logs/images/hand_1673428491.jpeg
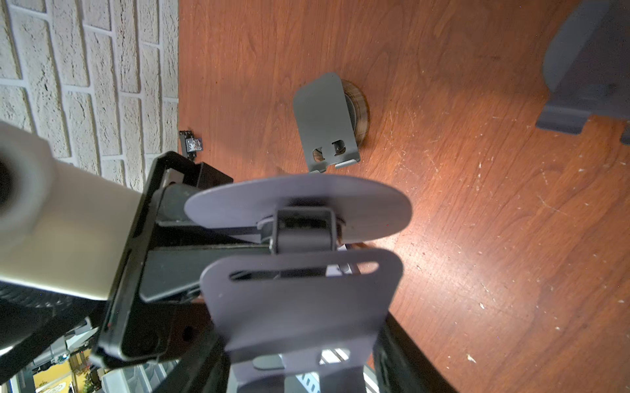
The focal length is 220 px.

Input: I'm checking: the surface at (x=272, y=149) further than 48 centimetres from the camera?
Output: no
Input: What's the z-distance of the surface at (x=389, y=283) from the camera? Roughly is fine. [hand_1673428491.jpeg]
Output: Around 7 centimetres.
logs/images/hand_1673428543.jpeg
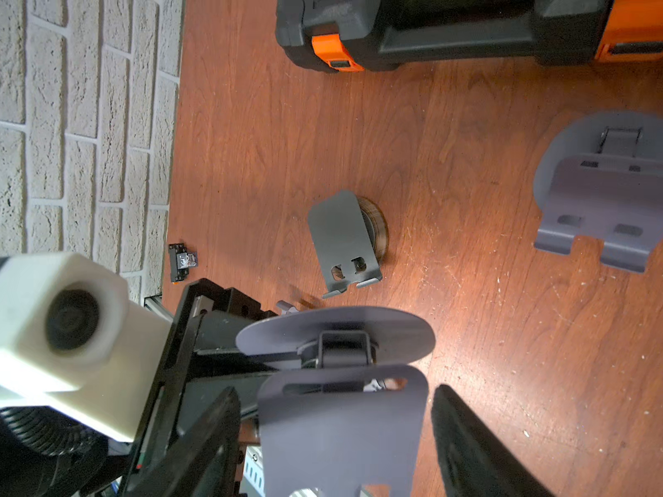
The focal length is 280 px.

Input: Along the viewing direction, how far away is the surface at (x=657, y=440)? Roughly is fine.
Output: Maybe 19 centimetres.
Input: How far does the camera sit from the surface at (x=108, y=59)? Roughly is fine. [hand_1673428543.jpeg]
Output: The camera is 52 centimetres from the surface at (x=108, y=59).
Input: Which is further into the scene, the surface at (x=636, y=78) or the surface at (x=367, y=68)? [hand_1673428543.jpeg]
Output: The farther one is the surface at (x=367, y=68).
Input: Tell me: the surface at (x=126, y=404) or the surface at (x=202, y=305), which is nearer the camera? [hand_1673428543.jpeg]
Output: The closer one is the surface at (x=126, y=404).
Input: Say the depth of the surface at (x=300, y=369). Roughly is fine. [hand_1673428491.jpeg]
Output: Maybe 9 centimetres.
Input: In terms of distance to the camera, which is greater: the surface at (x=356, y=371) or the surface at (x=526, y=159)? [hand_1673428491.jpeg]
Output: The surface at (x=526, y=159) lies farther out.
